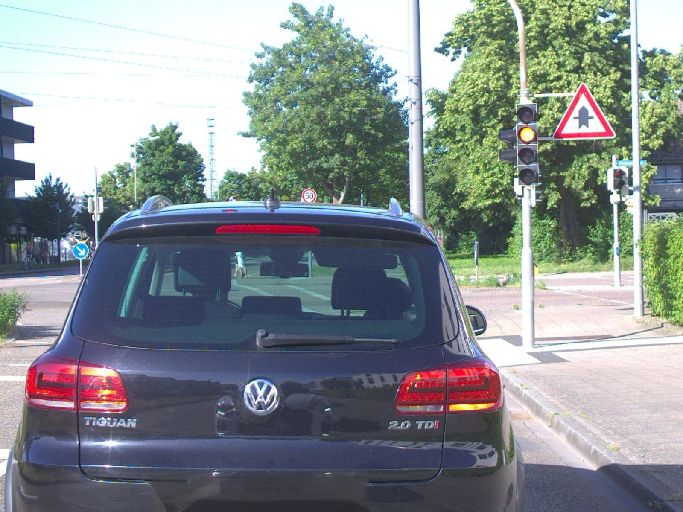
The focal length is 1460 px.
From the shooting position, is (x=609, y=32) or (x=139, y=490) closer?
(x=139, y=490)

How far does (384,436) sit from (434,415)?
0.19 meters

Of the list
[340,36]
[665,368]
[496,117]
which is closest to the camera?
[665,368]

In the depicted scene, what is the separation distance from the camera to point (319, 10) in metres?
67.7

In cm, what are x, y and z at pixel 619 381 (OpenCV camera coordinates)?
(275, 124, 1446)

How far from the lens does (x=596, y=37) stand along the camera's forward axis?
4936 cm

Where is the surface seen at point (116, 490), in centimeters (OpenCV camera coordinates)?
(-72, 74, 467)

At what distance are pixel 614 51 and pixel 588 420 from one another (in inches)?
1582

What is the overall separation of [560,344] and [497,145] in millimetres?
30228

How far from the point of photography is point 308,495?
467 centimetres

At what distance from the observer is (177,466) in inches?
182

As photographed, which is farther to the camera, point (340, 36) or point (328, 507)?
point (340, 36)

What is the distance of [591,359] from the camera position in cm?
1791

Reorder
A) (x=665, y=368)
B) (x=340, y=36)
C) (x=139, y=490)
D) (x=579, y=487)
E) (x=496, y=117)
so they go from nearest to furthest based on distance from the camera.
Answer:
(x=139, y=490)
(x=579, y=487)
(x=665, y=368)
(x=496, y=117)
(x=340, y=36)

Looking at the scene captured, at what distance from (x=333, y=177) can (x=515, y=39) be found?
20.0m

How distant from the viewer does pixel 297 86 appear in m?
71.3

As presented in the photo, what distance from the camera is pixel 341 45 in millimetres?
65465

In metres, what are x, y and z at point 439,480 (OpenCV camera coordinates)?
(0.31, 0.71, 4.67)

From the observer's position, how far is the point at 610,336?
70.6ft

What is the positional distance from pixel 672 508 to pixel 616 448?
212 cm

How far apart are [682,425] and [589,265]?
38933 millimetres

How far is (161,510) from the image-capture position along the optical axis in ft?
15.2

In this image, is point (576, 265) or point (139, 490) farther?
point (576, 265)
